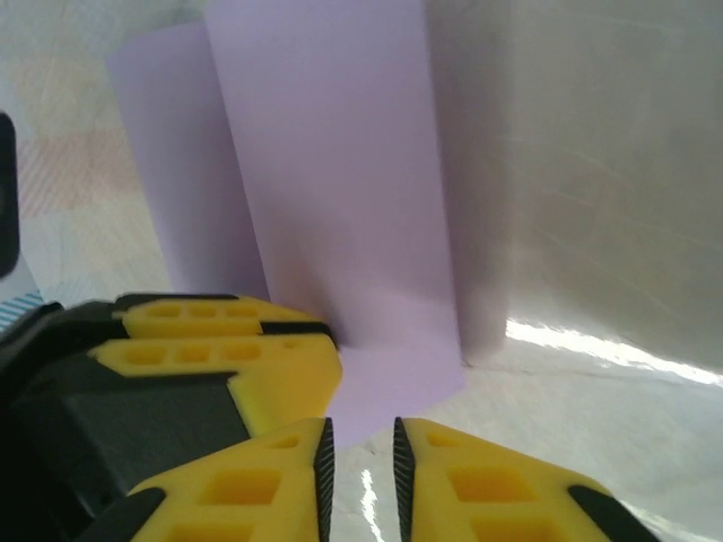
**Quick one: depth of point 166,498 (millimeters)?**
61 mm

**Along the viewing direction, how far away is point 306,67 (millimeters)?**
124 mm

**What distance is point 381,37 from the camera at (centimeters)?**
10.7 cm

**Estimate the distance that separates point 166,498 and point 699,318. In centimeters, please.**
10.0 cm

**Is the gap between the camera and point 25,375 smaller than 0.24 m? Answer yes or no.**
yes

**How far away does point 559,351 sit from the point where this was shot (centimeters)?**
10.9 cm

